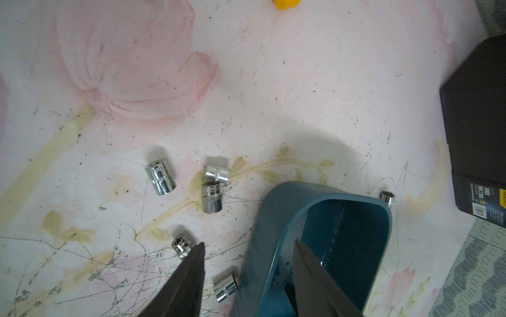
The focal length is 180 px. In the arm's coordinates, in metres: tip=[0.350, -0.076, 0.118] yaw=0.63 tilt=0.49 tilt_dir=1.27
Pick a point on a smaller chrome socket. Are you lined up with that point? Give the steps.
Smaller chrome socket: pixel (218, 173)
Where the gripper would land: (215, 193)
Error right in the image: about 0.005 m
Error up in the image: about 0.019 m
Image right, in the arm's axes = (cos(yaw), sin(yaw)) = (cos(0.63), sin(0.63)) = (0.808, 0.589)
Image up, in the arm's axes = (-sin(yaw), cos(yaw)) = (-0.589, 0.808)
Move = error right * image right + error up * image up = 0.005 * (0.808, 0.589) + 0.019 * (-0.589, 0.808) = (-0.007, 0.018) m
New position = tip + move = (0.350, -0.076) + (-0.007, 0.018) = (0.343, -0.058) m
Distance to move = sqrt((-0.007)^2 + 0.018^2) = 0.019 m
Lined up (within 0.02 m)? 0.019 < 0.02, so yes
